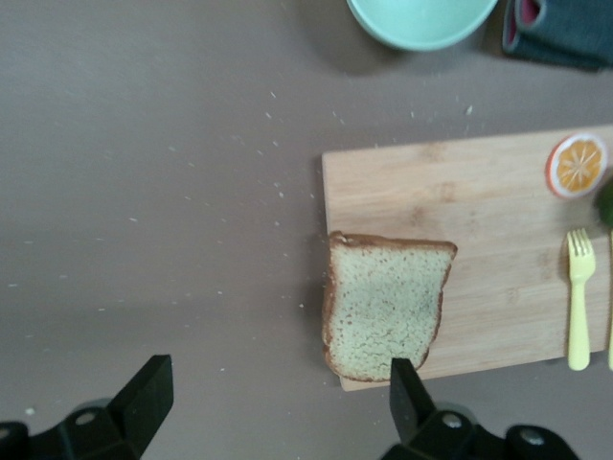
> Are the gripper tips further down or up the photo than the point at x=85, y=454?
In the photo, the gripper tips appear further up.
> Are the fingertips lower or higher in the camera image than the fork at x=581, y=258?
The fingertips are lower in the camera image.
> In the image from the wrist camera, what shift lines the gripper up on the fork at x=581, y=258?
Needs 274 mm to the right and 12 mm up to point at the fork at x=581, y=258.
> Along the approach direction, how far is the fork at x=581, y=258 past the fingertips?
187 mm more.
